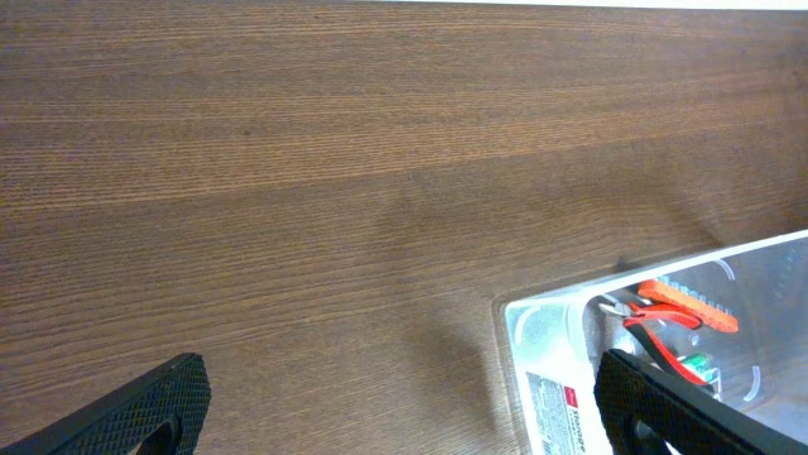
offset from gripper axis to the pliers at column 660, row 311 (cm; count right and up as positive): +23.1, -15.8
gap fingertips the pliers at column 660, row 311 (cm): 36.1
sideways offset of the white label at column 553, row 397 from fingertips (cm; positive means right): +10.2
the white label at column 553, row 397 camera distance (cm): 28.0
